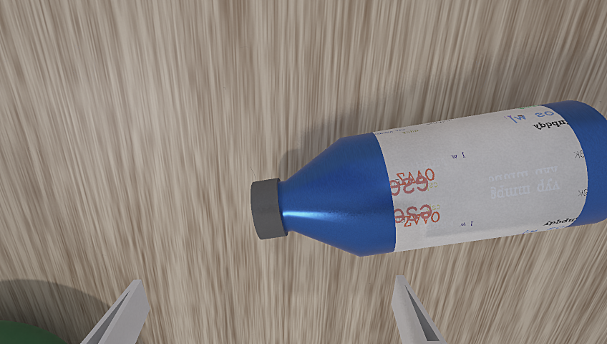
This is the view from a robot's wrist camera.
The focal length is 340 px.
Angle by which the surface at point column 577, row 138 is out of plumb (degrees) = 41 deg
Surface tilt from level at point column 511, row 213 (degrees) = 5 deg
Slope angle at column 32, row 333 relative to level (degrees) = 53 deg
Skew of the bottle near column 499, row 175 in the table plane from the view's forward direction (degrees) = 82 deg
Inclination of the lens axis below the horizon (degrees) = 65 deg
